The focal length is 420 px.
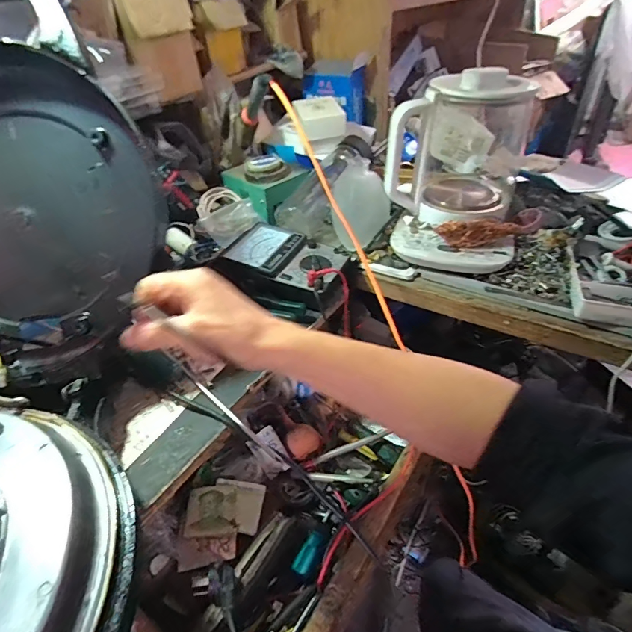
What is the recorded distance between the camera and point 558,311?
0.51 metres

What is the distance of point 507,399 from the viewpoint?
0.33m

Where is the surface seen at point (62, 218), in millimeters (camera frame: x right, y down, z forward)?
(-286, -110, 473)

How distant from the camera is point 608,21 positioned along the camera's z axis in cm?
128.8

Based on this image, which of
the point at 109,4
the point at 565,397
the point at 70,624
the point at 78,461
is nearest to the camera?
the point at 70,624

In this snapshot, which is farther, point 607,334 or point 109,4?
point 109,4

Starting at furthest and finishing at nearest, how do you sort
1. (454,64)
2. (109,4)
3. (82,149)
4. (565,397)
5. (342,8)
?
(454,64), (342,8), (565,397), (109,4), (82,149)

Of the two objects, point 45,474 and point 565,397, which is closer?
point 45,474

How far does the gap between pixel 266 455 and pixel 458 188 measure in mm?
487

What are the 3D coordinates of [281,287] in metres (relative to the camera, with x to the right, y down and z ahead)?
(-0.047, -0.039, 0.569)

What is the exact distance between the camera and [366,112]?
3.377ft

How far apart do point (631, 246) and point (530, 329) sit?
178 mm

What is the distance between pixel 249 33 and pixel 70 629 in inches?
40.87

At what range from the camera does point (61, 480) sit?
1.058 ft

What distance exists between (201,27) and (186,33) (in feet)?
0.36

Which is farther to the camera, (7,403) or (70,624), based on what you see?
(7,403)

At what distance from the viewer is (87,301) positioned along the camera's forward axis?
1.572 feet

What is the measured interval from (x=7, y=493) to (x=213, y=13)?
819 mm

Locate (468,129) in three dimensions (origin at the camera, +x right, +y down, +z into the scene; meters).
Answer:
(0.260, -0.317, 0.711)

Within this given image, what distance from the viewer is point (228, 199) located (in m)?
0.76

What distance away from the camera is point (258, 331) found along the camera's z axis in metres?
0.34

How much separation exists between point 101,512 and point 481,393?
313 mm

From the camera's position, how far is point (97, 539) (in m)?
0.31
